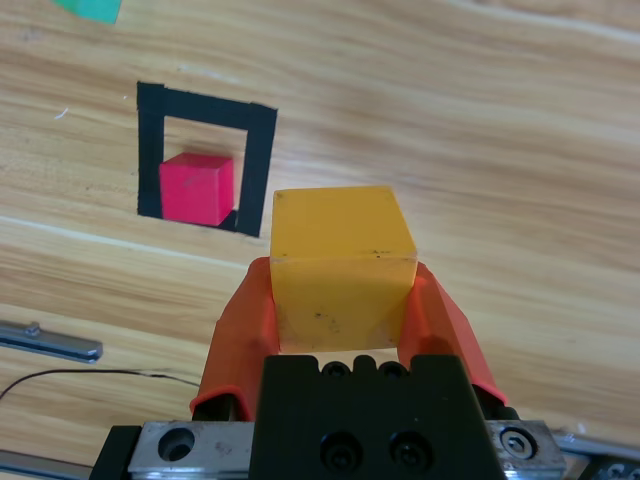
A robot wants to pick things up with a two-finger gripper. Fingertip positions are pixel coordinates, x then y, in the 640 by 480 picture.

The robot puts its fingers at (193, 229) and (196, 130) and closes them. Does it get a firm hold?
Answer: Yes

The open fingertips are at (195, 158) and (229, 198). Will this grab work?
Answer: No

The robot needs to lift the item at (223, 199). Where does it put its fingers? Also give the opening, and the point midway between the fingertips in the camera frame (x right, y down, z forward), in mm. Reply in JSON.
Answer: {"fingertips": [[197, 233], [215, 129]], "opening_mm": 83, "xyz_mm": [-85, -48, 293]}

